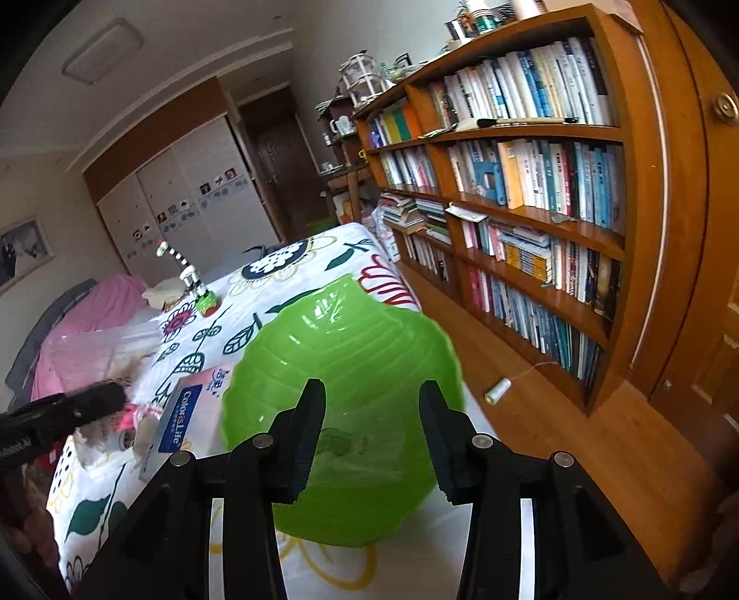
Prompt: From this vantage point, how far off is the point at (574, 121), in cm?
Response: 40.1 centimetres, roughly.

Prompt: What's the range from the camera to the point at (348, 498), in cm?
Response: Approximately 12.8 centimetres.

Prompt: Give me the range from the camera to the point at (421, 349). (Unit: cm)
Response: Somewhere near 21.2 centimetres.

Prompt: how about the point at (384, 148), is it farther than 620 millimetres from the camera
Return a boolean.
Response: true

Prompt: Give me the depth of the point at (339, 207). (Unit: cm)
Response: Around 282.3 centimetres.

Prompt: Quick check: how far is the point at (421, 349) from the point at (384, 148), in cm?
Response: Roughly 146.2 centimetres in a straight line.

